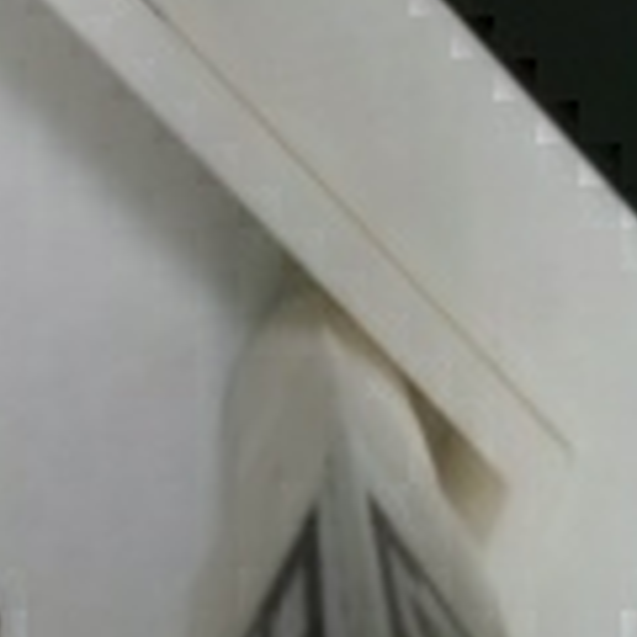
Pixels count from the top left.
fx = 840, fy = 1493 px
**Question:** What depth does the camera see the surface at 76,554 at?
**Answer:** The camera is 14.9 cm from the surface at 76,554.

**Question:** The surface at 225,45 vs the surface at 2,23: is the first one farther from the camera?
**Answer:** No

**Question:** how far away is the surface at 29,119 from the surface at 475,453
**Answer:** Around 7.8 cm.

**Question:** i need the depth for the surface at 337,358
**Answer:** That's 12.1 cm.

